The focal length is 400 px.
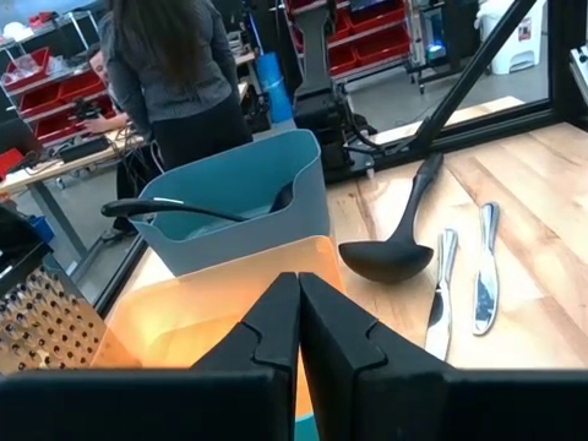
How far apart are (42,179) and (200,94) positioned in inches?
54.95

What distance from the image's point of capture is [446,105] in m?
0.672

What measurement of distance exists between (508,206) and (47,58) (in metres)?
4.817

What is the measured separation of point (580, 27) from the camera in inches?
23.25

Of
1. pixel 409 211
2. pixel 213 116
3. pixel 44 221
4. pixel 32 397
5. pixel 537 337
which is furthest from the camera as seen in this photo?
pixel 44 221

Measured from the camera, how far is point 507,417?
3.7 centimetres

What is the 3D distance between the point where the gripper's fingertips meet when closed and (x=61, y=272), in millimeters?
350

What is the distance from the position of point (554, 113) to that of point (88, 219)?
324.5 centimetres

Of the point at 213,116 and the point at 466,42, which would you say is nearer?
the point at 213,116

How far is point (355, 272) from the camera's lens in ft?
1.461

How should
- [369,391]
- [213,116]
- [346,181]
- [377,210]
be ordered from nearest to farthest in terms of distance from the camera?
1. [369,391]
2. [377,210]
3. [346,181]
4. [213,116]

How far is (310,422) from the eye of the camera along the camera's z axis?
251 millimetres

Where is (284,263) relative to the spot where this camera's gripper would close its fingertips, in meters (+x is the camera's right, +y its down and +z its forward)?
(-0.013, 0.030, 0.347)

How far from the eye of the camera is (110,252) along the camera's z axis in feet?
8.954

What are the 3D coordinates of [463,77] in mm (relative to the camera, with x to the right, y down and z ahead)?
(267, -226, 650)

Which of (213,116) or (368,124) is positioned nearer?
(368,124)

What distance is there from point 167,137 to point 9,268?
101.9 centimetres

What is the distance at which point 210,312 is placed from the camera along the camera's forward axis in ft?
1.562

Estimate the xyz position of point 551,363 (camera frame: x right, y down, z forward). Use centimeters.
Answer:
(20.0, 11.1, 32.2)

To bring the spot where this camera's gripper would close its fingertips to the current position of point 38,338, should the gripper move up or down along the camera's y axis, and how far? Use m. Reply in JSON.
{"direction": "down", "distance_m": 0.085}

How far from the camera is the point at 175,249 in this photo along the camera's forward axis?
0.503 m

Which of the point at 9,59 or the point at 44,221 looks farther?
the point at 9,59

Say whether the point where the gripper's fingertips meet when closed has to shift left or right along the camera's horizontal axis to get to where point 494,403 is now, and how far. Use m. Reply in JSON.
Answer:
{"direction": "right", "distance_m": 0.017}

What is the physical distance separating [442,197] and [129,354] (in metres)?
0.457

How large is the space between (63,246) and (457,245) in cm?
314.6

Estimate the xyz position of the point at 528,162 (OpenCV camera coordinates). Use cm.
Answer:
(33.1, -8.2, 58.8)

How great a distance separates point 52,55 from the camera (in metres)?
4.007
